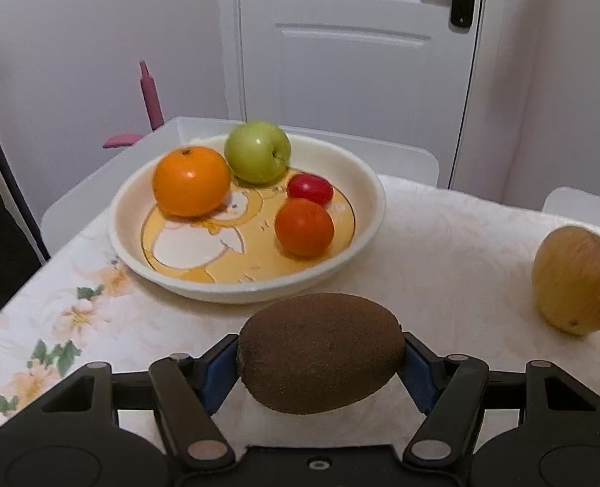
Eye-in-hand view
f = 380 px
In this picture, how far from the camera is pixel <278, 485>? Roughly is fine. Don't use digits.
five centimetres
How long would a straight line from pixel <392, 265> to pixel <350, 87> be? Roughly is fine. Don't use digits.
one hundred five centimetres
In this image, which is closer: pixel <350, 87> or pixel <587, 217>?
pixel <587, 217>
